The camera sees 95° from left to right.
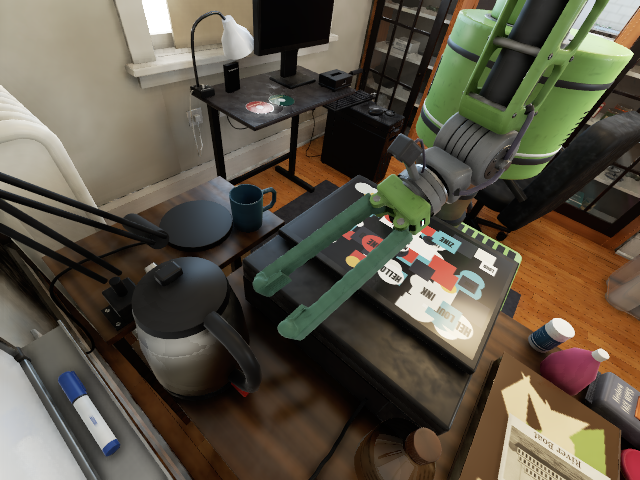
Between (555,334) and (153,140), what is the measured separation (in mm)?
1749

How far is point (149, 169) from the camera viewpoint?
5.136ft

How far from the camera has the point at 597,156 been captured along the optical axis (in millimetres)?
1090

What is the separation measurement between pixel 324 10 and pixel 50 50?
1.14m

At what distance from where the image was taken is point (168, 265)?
0.38m

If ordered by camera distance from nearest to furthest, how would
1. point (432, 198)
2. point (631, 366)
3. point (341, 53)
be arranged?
point (432, 198)
point (631, 366)
point (341, 53)

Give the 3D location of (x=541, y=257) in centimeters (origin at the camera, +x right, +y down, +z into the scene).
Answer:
(144.5, 11.4, 191.4)

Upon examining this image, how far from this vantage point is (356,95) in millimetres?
2013

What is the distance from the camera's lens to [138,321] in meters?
0.35

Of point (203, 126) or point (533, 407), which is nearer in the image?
point (533, 407)

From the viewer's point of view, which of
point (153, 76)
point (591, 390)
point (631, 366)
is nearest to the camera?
point (591, 390)

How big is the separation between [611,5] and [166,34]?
481.4cm

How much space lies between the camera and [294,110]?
50.95 inches

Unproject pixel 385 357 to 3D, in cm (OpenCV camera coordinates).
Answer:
(9.6, 17.3, 43.1)

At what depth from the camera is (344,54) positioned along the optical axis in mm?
2312

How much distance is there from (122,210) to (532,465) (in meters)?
1.83

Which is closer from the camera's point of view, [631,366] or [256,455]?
[256,455]

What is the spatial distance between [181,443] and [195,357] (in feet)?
2.92

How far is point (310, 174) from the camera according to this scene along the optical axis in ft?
7.25

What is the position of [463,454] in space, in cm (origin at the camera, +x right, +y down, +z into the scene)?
(22.6, 33.8, 46.2)

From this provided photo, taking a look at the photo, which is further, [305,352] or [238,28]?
[238,28]

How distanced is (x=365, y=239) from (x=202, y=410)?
402 millimetres

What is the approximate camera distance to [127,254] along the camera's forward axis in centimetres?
65.8
